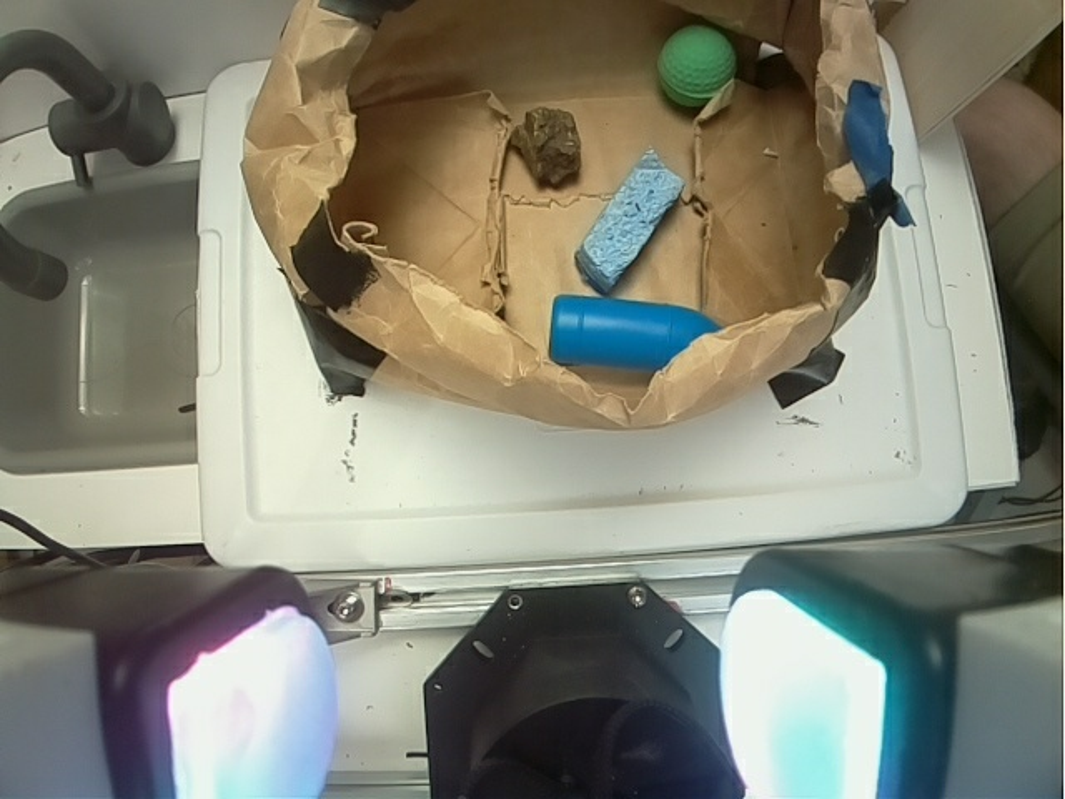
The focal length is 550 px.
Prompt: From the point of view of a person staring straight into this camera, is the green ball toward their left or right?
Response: Left.

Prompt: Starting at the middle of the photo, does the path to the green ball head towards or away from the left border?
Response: Away from.

